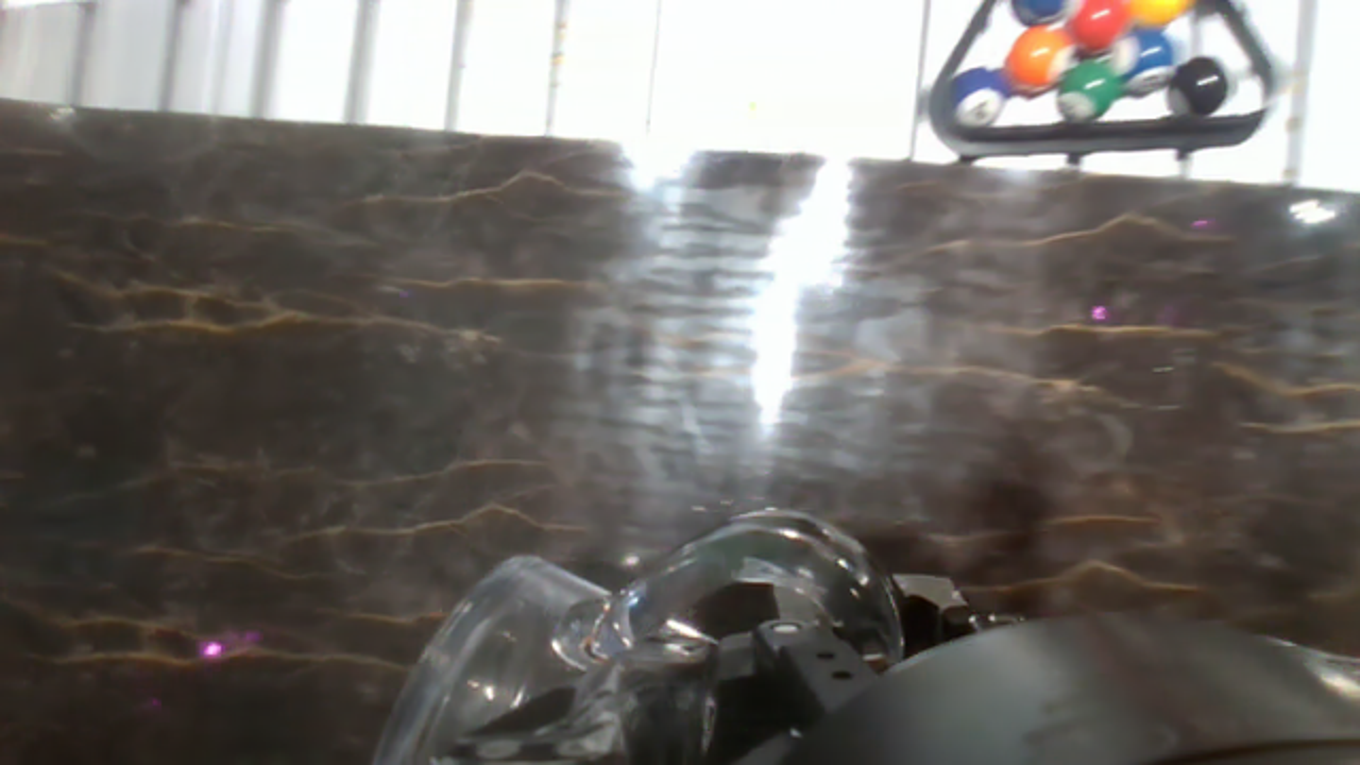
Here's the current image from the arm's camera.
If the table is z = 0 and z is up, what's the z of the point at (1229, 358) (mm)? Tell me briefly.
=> It's 0 mm up.
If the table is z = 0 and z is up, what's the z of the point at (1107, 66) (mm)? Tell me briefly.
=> It's 19 mm up.
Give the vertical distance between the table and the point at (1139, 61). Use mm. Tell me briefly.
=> Its height is 19 mm.
